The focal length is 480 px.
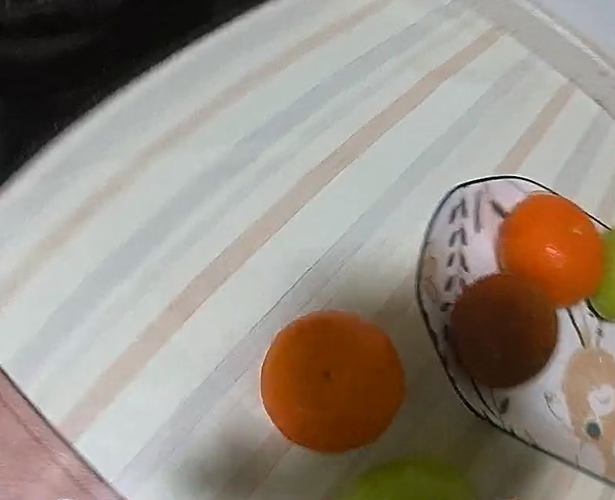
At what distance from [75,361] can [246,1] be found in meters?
0.31

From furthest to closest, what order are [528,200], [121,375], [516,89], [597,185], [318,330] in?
[516,89] → [597,185] → [528,200] → [121,375] → [318,330]

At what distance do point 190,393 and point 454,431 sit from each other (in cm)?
13.9

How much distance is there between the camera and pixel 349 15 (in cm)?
37.0

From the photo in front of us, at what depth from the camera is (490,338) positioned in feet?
0.66

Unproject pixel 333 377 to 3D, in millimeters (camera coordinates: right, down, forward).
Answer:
(11, 51, 186)

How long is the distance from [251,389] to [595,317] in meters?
0.22

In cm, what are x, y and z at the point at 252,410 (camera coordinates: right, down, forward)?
(-2.7, 7.7, 22.2)

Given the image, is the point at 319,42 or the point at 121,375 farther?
the point at 319,42

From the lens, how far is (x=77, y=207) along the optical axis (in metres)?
0.26

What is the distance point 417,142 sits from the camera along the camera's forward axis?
314 millimetres

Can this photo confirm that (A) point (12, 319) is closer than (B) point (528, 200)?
Yes

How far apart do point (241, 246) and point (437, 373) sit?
0.413ft

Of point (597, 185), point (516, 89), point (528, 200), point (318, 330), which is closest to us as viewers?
point (318, 330)

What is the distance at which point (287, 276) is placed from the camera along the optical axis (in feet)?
0.84

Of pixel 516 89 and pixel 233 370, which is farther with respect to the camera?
pixel 516 89

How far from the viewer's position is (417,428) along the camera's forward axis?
22.9 cm

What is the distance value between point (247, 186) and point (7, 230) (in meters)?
0.15

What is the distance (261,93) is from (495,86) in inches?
7.50

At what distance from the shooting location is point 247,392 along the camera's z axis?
22.6 cm

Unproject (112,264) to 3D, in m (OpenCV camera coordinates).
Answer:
(-0.105, 0.004, 0.246)

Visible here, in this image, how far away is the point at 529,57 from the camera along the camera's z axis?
0.39 m

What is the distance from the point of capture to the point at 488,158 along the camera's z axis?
0.32m
